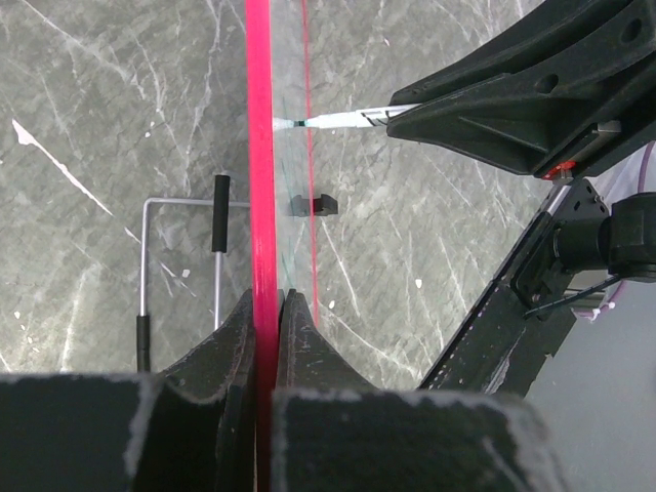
less depth (pixel (227, 94) vs pixel (32, 211)) ... pixel (32, 211)
distance camera to pixel (480, 178) ... 0.534 metres
pixel (151, 130) distance from lens ... 0.365 metres
measured depth of pixel (542, 281) ... 0.548 metres
